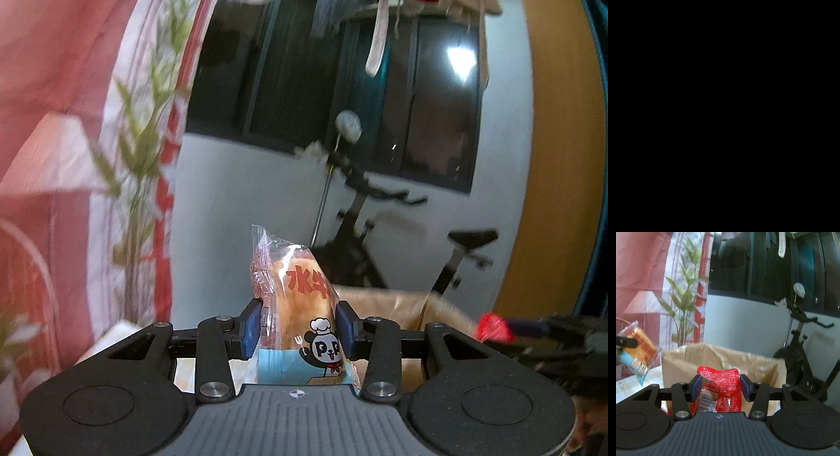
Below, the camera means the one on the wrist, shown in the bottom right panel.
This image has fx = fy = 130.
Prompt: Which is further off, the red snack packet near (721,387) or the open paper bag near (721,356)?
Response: That would be the open paper bag.

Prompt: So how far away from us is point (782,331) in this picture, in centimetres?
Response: The depth is 154.4 cm.

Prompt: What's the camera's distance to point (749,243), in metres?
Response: It's 1.236 m away.

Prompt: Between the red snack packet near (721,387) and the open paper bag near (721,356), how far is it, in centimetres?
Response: I get 31.5 cm.

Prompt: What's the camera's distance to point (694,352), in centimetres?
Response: 41.7 cm or so.

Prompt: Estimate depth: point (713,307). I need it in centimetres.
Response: Roughly 120.8 cm from the viewpoint.

